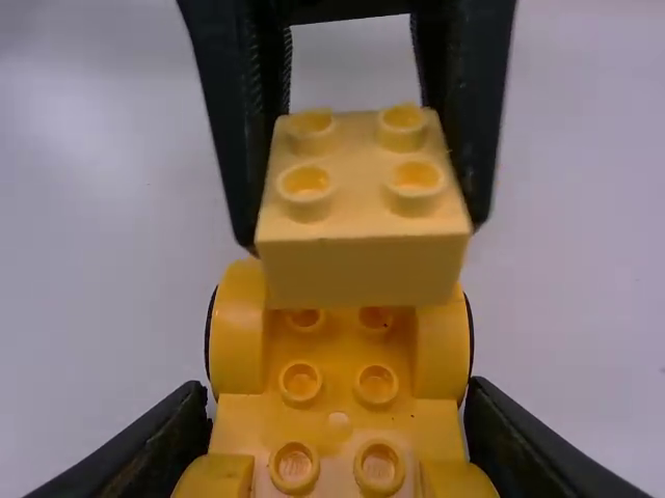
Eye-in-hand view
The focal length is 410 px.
Please identify which of the pale brick at (358, 268) and the surface at (26, 321) is nearest the camera.
=> The pale brick at (358, 268)
Is the distance from the camera to the surface at (248, 267) greater than the distance to the surface at (402, 226)? Answer yes or no.
=> Yes
how far away is the surface at (425, 348) from the camera in this shot
=> Roughly 8.2 cm
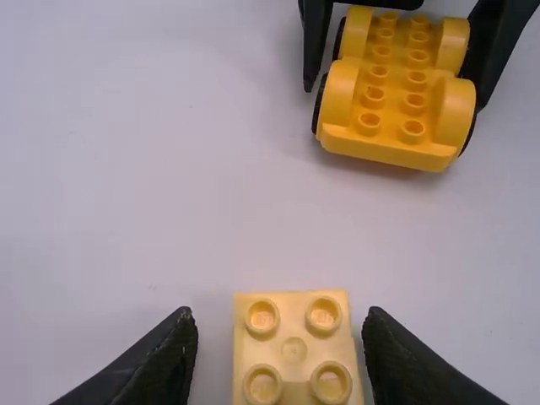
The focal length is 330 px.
Please identify which of the surface at (102, 171) and the surface at (174, 385) is nearest the camera.
=> The surface at (174, 385)
Is the distance from the camera to the pale block at (294, 348) greater than the distance to the surface at (422, 179)? Answer yes or no.
=> No
how far away is the surface at (504, 71) from the camera in this shot
=> Roughly 18.2 cm
